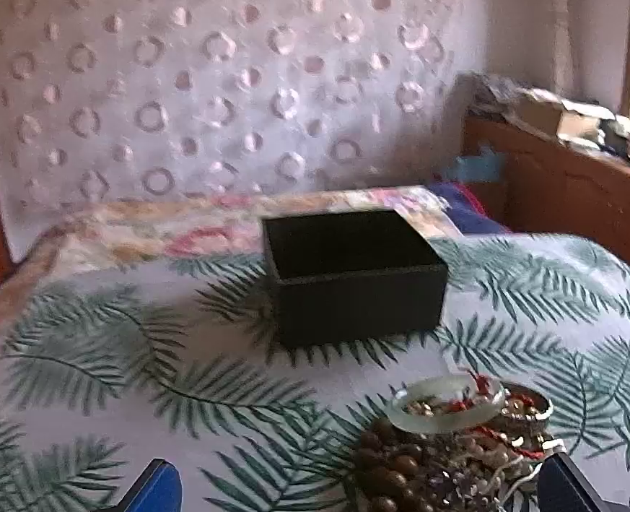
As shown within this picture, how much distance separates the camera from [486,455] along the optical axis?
0.683 ft

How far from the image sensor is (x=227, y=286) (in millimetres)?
405

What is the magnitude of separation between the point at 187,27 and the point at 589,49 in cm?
189.6

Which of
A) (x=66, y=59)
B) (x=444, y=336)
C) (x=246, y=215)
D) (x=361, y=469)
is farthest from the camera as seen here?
(x=66, y=59)

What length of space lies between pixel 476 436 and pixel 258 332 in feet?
0.606

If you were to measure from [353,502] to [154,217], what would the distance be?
130.8 centimetres

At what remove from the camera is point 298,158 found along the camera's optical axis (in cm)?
217.7

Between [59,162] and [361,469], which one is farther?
[59,162]

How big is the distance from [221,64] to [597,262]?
6.158 ft

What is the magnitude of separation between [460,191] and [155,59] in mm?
1462

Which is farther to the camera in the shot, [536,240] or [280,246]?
[536,240]

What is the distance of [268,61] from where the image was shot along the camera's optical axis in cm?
195.0

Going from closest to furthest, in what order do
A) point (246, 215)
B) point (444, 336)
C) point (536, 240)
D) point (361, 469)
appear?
point (361, 469), point (444, 336), point (536, 240), point (246, 215)

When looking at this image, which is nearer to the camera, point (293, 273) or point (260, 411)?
point (260, 411)

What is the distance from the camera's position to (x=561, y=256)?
0.466 metres

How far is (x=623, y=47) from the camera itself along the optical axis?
1536 millimetres

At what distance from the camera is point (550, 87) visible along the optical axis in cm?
189.7

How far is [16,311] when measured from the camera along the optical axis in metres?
0.793

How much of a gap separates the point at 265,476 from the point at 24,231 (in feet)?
7.519

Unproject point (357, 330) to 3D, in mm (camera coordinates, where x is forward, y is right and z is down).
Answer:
(318, 31, 54)

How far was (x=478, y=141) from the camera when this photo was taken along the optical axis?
214.7 cm

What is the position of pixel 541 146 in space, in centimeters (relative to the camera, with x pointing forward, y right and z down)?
(168.4, 93.9, -50.4)

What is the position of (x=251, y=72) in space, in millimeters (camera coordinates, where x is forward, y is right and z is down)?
(1957, -308, -869)
